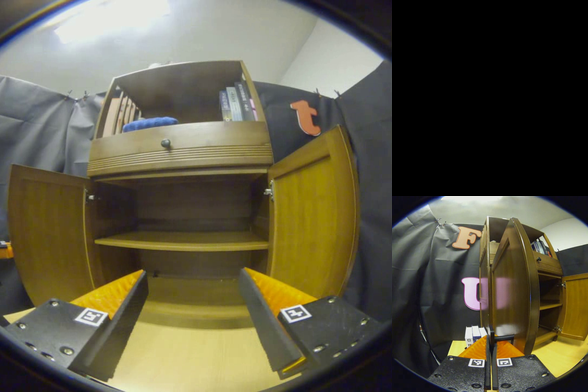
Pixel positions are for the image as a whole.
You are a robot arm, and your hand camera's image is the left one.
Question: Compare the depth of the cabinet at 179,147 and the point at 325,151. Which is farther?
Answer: cabinet at 179,147

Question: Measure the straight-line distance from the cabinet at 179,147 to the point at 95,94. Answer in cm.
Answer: 96.6

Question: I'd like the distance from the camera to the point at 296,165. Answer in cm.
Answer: 27.4

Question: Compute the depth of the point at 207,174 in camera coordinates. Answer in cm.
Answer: 44.3

